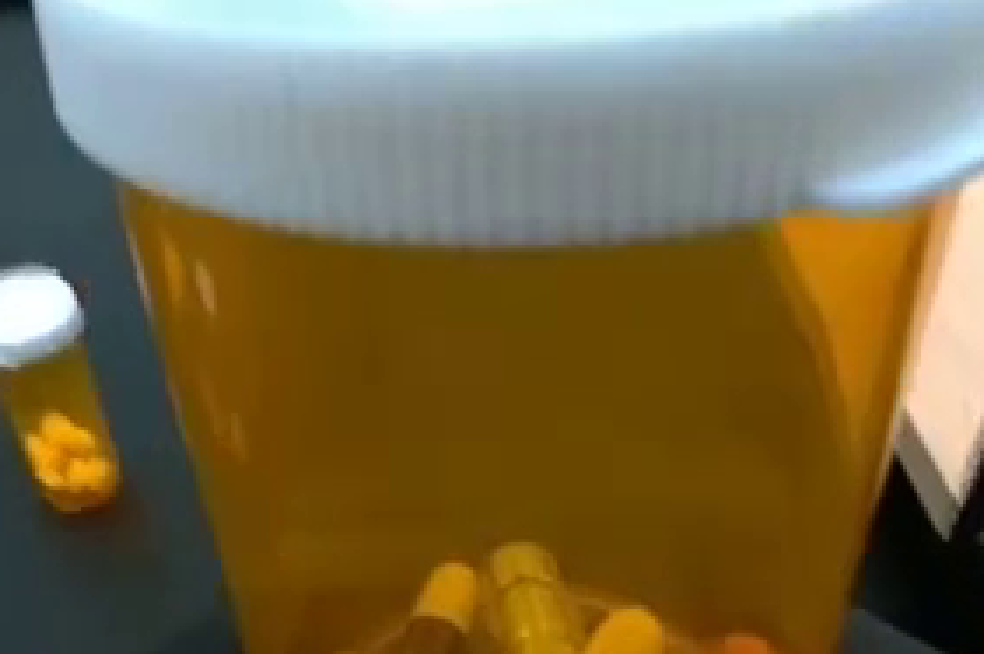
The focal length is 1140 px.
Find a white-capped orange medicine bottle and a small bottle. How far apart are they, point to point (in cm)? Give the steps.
White-capped orange medicine bottle: pixel (548, 68), depth ≈ 3.9 cm
Small bottle: pixel (19, 309), depth ≈ 27.2 cm
Offset in the image plane ≈ 9.6 cm
Depth offset = 27.2 − 3.9 = 23.3 cm
Distance = √(offset in the image plane² + depth offset²) = √(9.6² + 23.3²) = 25.2 cm
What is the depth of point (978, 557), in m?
0.23
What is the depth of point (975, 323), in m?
0.27
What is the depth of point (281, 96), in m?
0.04
